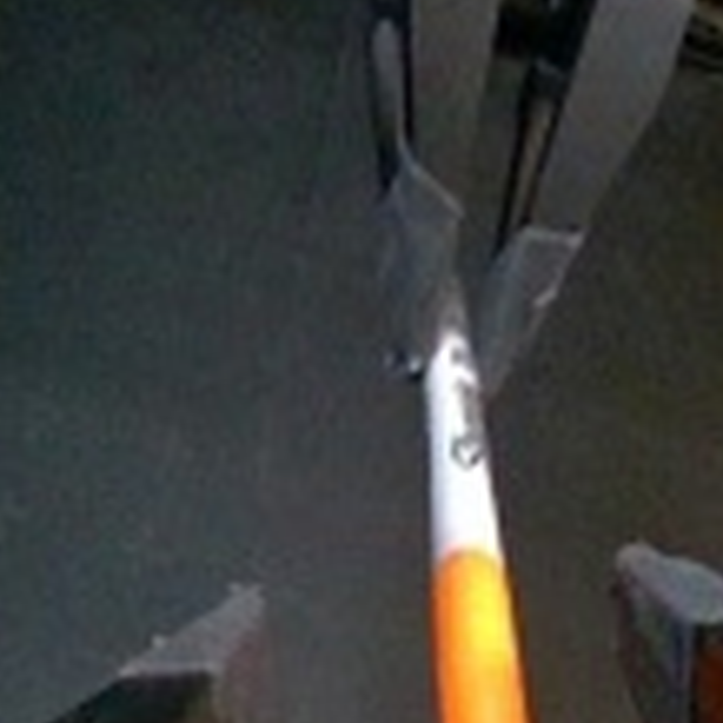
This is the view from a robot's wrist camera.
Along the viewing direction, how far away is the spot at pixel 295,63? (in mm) 616 mm.
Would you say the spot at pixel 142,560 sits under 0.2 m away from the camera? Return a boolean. False
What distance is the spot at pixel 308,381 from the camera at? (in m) 0.468 m.
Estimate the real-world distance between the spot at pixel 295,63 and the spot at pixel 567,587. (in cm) 30.2 cm.
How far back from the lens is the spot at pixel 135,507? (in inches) 16.2 in.
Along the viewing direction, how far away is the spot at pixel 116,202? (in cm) 51.5 cm.
